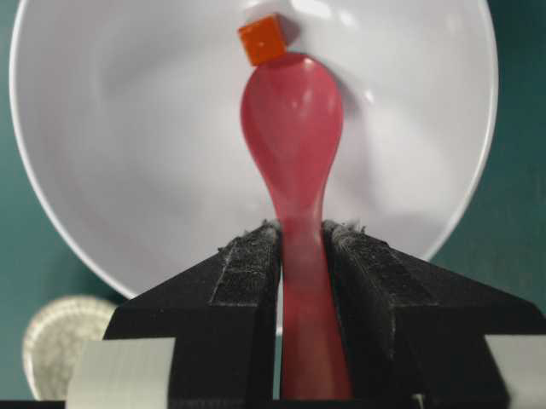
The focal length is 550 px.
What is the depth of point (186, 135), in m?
0.229
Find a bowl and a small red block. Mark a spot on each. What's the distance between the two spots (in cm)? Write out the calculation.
Bowl: pixel (128, 154), depth ≈ 21.5 cm
Small red block: pixel (261, 38), depth ≈ 19.8 cm
Offset across the image ≈ 6.5 cm
Depth offset = 21.5 - 19.8 = 1.7 cm
Straight-line distance = √(offset across the image² + depth offset²) = √(6.5² + 1.7²) = 6.7 cm
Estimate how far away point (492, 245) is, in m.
0.246
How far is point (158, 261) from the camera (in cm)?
20.3
